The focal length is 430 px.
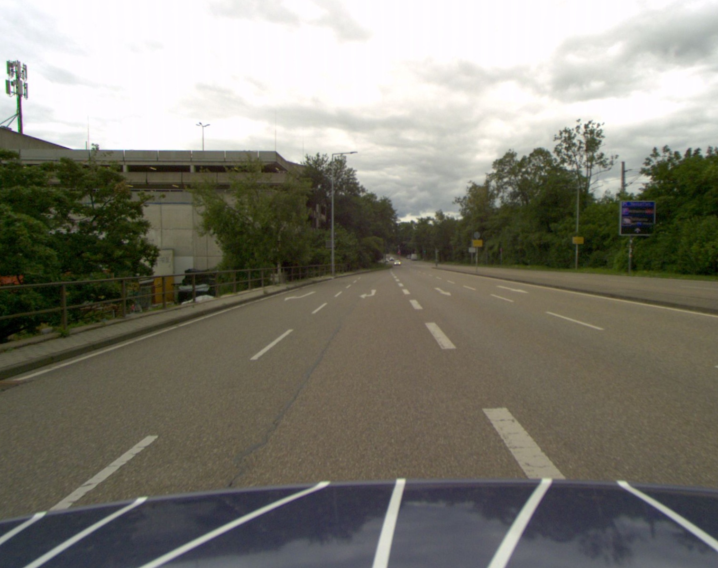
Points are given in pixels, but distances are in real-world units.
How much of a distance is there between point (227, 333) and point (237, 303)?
6.27m

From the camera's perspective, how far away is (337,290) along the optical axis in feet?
78.8

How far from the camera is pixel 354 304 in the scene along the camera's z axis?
16.2m

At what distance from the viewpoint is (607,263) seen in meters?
34.1

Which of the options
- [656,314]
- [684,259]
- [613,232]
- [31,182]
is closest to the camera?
[656,314]

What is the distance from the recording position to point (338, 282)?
106 feet

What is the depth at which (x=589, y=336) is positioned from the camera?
8.19 m

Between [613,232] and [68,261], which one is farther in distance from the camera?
[613,232]

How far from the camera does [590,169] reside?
136 feet

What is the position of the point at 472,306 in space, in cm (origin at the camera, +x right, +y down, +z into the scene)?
(380, 71, 1392)

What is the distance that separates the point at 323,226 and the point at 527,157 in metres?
29.9

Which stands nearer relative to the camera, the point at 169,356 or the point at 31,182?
the point at 169,356

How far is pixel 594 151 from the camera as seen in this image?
41711 mm

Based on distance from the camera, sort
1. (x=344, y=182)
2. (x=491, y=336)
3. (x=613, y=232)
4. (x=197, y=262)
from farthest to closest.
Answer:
1. (x=344, y=182)
2. (x=197, y=262)
3. (x=613, y=232)
4. (x=491, y=336)

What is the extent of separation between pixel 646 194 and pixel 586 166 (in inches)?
526

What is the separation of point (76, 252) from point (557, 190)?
144 ft

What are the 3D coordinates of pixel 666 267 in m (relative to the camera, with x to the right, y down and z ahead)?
(20.16, -1.05, 26.25)

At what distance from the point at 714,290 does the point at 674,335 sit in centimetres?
1037

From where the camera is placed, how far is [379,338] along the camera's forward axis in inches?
359

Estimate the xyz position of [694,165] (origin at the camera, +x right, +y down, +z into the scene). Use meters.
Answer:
(20.91, -7.29, 24.46)

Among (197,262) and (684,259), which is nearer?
(684,259)

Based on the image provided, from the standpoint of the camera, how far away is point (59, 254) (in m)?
12.3

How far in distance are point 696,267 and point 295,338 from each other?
25086mm
